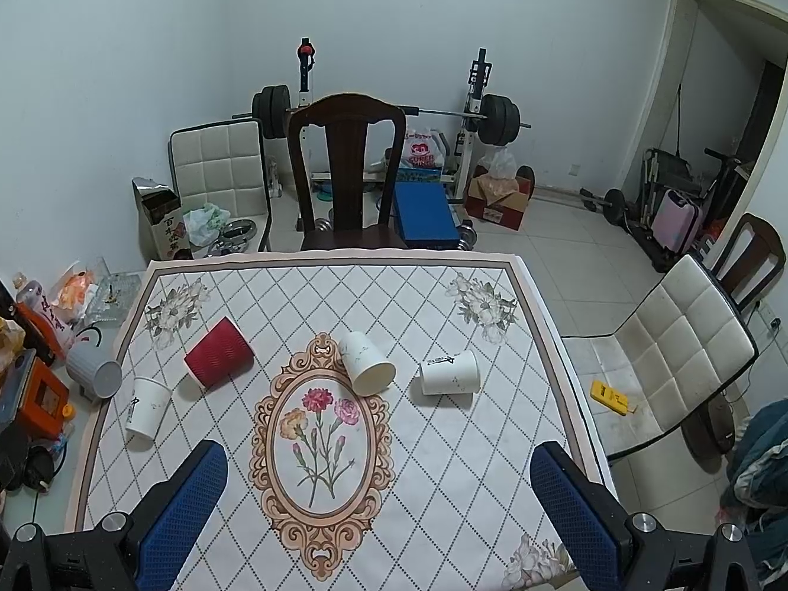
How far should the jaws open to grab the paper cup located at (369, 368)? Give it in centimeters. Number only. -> 6.2
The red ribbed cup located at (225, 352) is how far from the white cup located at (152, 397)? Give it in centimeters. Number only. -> 14.6
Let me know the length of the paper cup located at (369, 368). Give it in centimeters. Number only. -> 10.3
